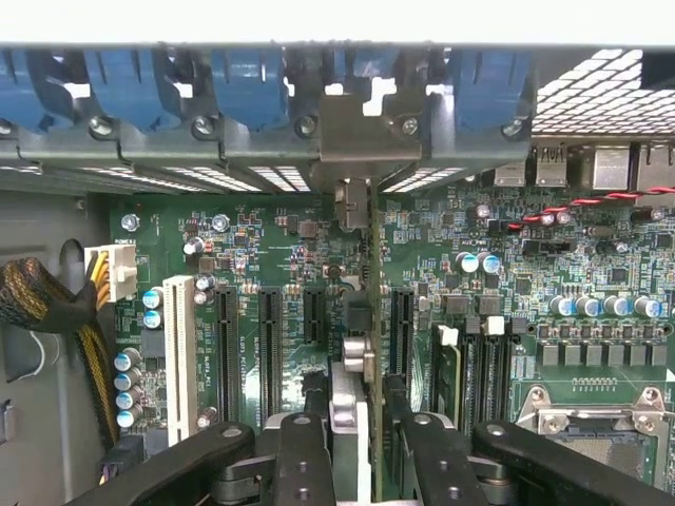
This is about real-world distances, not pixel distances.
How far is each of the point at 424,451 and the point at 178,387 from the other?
0.437 feet

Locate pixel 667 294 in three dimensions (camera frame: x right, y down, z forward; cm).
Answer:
(15.9, 1.7, 19.7)

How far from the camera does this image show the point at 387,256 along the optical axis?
19.4cm

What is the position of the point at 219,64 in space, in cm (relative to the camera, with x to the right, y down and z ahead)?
(-1.8, -3.1, 6.5)

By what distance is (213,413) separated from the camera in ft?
0.641

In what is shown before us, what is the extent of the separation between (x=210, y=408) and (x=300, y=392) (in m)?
0.043

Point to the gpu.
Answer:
(371, 316)

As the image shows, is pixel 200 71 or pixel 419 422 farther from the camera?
pixel 419 422

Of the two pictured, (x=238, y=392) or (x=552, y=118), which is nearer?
(x=552, y=118)

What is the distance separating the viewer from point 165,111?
0.072 meters

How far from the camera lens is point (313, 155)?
8.4cm

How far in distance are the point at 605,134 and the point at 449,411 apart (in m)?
0.125

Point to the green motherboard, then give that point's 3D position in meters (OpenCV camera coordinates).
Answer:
(263,242), at (-0.034, -0.007, 0.193)

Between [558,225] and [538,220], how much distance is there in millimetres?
11

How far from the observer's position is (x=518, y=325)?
17.9cm

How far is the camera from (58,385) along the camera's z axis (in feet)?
0.548

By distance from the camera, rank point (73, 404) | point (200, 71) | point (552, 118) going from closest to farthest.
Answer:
point (200, 71), point (552, 118), point (73, 404)

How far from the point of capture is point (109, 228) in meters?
0.198

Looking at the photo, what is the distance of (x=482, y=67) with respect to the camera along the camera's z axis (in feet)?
0.218
